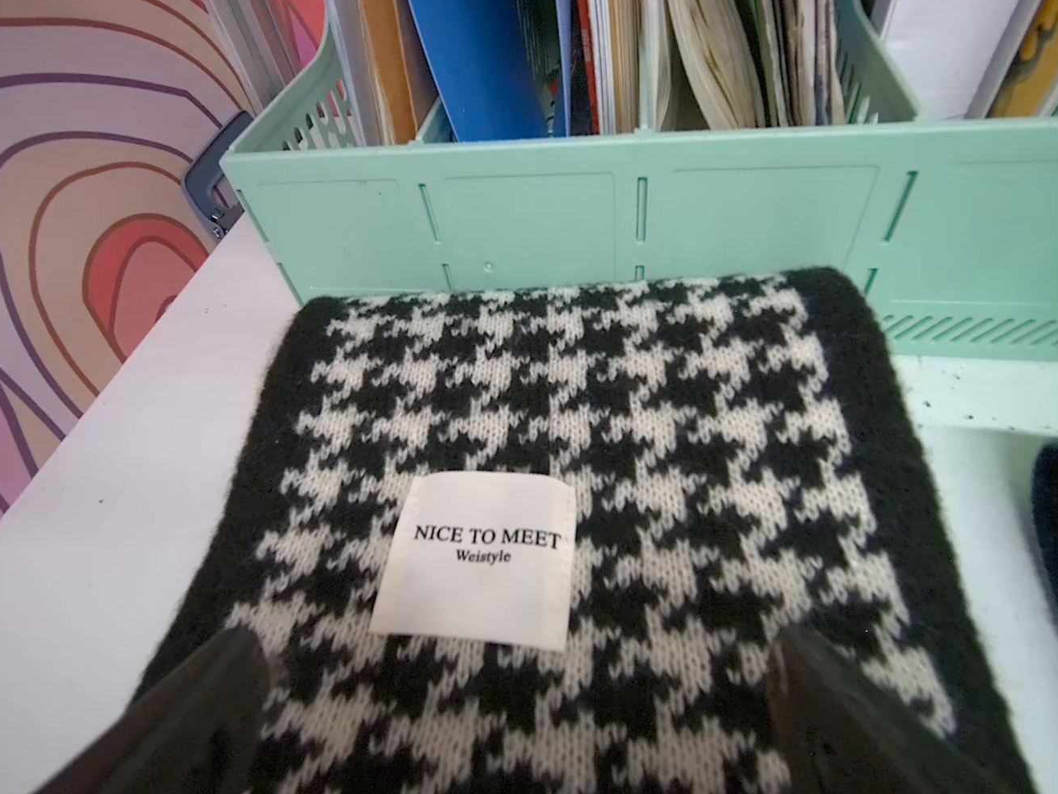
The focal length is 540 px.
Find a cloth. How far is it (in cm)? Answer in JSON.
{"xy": [705, 398], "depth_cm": 15.8}
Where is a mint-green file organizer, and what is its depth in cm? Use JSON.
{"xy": [1005, 231], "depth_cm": 17.1}
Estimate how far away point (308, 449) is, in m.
0.168
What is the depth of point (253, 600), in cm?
14.2
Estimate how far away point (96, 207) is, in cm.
32.2
